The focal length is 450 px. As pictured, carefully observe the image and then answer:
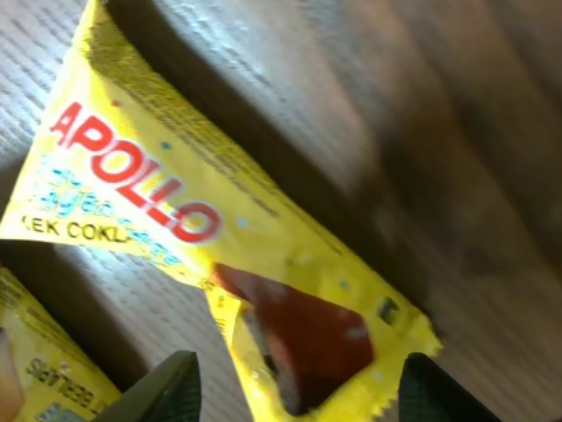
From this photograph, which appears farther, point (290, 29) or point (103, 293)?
point (103, 293)

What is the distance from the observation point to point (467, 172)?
0.10 meters

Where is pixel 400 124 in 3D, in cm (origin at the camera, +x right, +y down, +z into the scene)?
(2.6, -1.9, 9.6)

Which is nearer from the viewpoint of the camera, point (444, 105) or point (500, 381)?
point (444, 105)

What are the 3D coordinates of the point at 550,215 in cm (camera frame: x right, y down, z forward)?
(6.1, 0.1, 9.8)

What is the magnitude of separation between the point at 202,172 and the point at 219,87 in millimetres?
24

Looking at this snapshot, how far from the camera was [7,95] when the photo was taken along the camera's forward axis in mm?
110

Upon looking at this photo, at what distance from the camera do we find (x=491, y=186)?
9.8 centimetres

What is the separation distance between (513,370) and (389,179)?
2.58 inches

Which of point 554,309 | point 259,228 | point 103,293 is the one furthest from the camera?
point 103,293

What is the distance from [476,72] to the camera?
88 mm

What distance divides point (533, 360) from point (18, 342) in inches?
5.46

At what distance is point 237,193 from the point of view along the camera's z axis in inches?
3.44

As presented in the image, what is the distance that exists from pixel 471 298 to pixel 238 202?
6.6 cm

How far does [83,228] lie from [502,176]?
0.296 ft

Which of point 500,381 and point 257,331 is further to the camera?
point 500,381

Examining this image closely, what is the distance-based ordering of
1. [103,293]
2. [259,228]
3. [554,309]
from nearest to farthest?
[259,228]
[554,309]
[103,293]

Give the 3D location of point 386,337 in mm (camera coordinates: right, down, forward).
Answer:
(24, 29, 100)

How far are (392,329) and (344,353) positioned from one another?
0.01 metres

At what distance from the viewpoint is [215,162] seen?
0.09 meters

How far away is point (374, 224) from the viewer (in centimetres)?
10.7

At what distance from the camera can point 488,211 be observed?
0.328 feet

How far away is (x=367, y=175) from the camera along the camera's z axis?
0.334 feet
